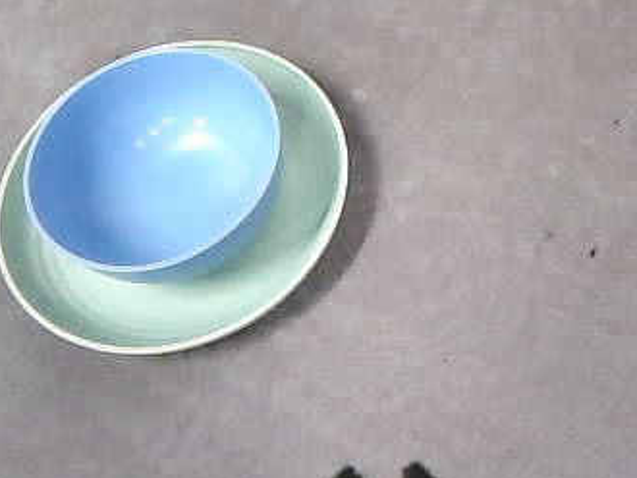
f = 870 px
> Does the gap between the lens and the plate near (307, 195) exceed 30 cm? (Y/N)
Y.
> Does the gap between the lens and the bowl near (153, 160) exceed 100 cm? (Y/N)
N.
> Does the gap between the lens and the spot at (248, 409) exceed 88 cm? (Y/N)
N.
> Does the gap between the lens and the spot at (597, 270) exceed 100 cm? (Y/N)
N.
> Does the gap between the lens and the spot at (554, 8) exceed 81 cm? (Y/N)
N.
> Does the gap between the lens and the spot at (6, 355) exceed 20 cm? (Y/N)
Y.
